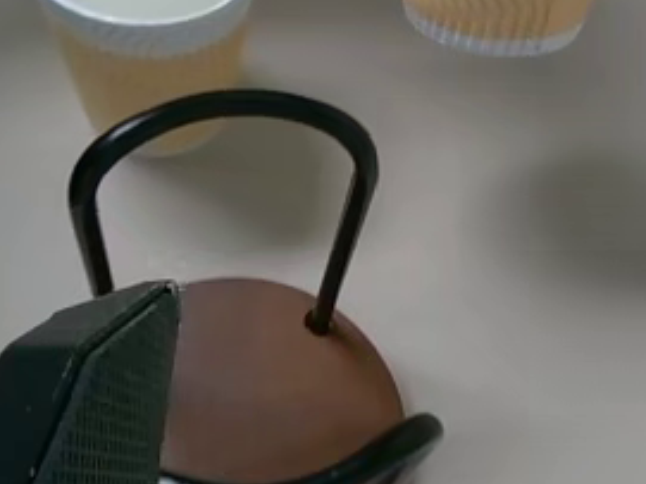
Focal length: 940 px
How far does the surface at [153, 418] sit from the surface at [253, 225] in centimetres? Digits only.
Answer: 23.7
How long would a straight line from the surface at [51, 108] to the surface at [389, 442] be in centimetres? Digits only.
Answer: 21.4
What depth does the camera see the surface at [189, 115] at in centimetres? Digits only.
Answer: 20.5
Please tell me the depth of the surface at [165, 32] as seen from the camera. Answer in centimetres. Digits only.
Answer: 26.8
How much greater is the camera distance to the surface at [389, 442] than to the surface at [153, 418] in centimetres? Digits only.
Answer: 8.5
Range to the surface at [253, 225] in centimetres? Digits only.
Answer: 33.2
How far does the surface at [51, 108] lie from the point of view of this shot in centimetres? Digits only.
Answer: 34.4
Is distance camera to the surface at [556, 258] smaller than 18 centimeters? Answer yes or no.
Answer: no
